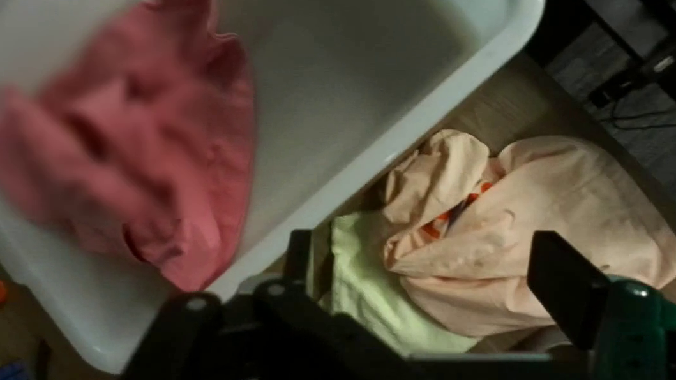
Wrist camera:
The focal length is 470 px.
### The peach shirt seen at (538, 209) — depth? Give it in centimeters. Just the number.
55.7

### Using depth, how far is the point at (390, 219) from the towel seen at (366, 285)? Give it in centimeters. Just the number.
8.8

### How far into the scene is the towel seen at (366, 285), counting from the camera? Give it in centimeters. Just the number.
57.5

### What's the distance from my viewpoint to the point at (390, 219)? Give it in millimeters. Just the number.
560

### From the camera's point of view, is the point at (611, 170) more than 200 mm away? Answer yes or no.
Yes.

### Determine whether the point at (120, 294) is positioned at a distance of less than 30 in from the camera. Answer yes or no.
Yes.

